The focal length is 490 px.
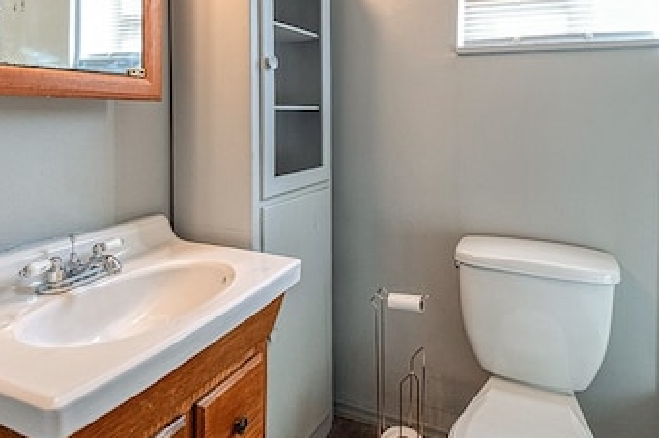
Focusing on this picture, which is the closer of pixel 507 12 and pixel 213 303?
pixel 213 303

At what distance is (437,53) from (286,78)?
1.86 feet

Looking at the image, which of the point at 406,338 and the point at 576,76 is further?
the point at 406,338

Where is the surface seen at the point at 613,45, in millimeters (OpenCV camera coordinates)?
(907, -560, 1488)

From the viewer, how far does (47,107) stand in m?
1.16

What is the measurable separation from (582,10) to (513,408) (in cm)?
127

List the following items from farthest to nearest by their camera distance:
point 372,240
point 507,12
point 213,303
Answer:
point 372,240 → point 507,12 → point 213,303

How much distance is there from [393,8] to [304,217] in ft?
2.81

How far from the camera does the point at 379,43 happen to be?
180cm

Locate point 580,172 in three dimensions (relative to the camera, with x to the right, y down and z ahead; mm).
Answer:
(834, -163, 1605)

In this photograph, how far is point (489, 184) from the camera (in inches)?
68.2

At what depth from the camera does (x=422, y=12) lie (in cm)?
173

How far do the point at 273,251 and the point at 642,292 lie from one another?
46.5 inches

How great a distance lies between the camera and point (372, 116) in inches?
73.3

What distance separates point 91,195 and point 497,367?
1.31 m

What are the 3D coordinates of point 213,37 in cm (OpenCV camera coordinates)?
(-34, -54, 139)

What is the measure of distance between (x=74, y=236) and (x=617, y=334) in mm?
1654

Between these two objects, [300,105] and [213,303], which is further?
[300,105]

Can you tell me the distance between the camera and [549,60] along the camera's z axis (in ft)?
5.19

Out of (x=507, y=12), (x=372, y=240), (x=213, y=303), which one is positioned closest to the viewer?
(x=213, y=303)

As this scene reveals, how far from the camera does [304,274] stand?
66.5 inches

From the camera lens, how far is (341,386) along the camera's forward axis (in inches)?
82.7

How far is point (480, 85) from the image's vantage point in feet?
5.55
